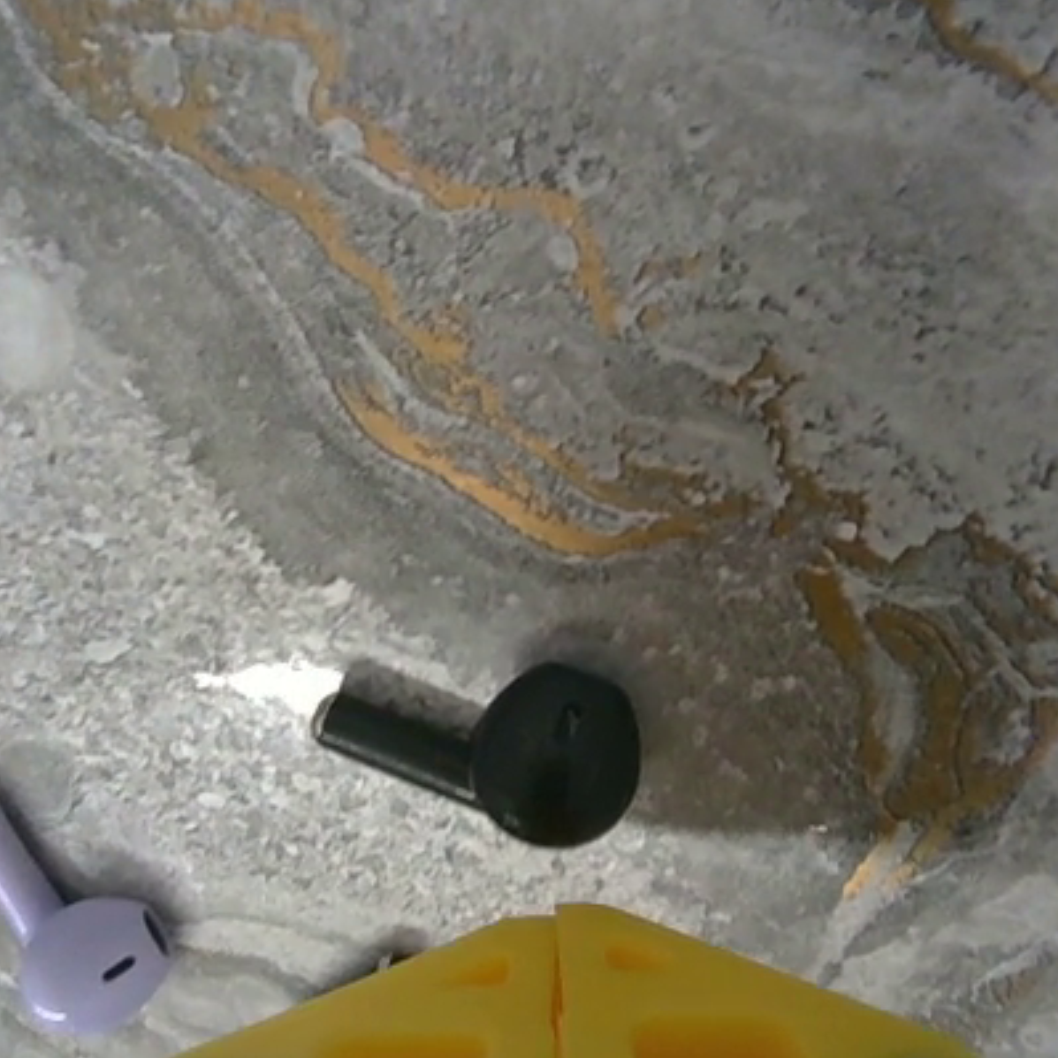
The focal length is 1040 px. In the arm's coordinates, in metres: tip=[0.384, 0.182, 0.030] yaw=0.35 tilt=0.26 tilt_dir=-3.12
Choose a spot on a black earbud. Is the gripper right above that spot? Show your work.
Black earbud: at (521, 751)
Going straight down, the gripper lands at: (591, 855)
Offset right in the image: about -0.005 m
Offset up in the image: about 0.017 m
Image right, in the arm's axes = (cos(yaw), sin(yaw)) = (cos(0.35), sin(0.35)) = (0.939, 0.343)
Image up, in the arm's axes = (-sin(yaw), cos(yaw)) = (-0.343, 0.939)
Move = offset right * image right + offset up * image up = -0.005 * (0.939, 0.343) + 0.017 * (-0.343, 0.939) = (-0.011, 0.014) m
Goal = tip + move = (0.384, 0.182) + (-0.011, 0.014) = (0.373, 0.196) m
Length of the move = sqrt((-0.011)^2 + 0.014^2) = 0.018 m
Lined up (within 0.02 m)? 0.018 < 0.02, so yes
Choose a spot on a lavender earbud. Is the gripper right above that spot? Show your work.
Lavender earbud: at (78, 950)
Going straight down, the gripper lands at: (591, 855)
Offset right in the image: about -0.059 m
Offset up in the image: about -0.017 m
Image right, in the arm's axes = (cos(yaw), sin(yaw)) = (cos(0.35), sin(0.35)) = (0.939, 0.343)
Image up, in the arm's axes = (-sin(yaw), cos(yaw)) = (-0.343, 0.939)
Move = offset right * image right + offset up * image up = -0.059 * (0.939, 0.343) + (-0.017) * (-0.343, 0.939) = (-0.050, -0.036) m
Goal = tip + move = (0.384, 0.182) + (-0.050, -0.036) = (0.334, 0.146) m
Length of the move = sqrt((-0.050)^2 + (-0.036)^2) = 0.062 m
Lined up (within 0.02 m)? 0.062 >= 0.02, so no
